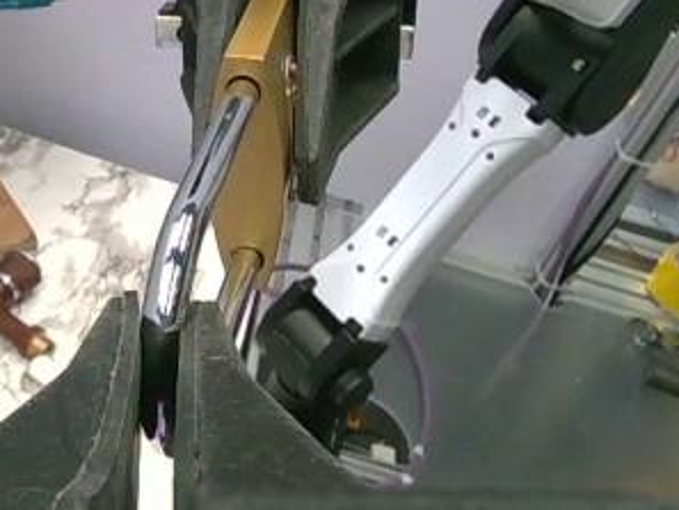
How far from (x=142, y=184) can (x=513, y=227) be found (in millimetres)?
388

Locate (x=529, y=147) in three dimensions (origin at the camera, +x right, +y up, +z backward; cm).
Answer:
(12.1, 7.0, -60.2)

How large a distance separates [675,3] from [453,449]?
406 mm

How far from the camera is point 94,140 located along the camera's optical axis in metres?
0.933

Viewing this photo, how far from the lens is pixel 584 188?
92.6cm

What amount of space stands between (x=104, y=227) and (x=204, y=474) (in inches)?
31.26

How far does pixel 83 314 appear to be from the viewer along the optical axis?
758 millimetres

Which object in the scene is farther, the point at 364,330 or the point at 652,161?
the point at 652,161

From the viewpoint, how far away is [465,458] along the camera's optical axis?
79.4 centimetres

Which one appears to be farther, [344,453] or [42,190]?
[42,190]

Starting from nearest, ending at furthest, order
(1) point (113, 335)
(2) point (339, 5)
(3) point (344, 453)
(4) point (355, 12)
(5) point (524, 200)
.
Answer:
(1) point (113, 335)
(2) point (339, 5)
(4) point (355, 12)
(3) point (344, 453)
(5) point (524, 200)

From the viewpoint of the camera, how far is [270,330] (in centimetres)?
66.3

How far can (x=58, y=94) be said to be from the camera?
897 millimetres

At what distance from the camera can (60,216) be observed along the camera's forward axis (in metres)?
0.831

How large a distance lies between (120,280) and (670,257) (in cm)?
60.4

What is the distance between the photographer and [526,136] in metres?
0.597

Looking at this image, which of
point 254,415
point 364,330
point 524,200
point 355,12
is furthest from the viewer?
point 524,200

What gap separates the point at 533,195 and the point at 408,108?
159 millimetres

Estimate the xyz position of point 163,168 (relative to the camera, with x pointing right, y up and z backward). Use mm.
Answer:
(-190, 94, -949)

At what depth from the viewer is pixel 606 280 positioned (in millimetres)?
1034

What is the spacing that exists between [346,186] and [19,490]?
90.2 centimetres

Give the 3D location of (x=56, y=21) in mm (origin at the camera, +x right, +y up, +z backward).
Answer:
(-278, 230, -844)

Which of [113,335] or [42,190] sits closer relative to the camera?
[113,335]
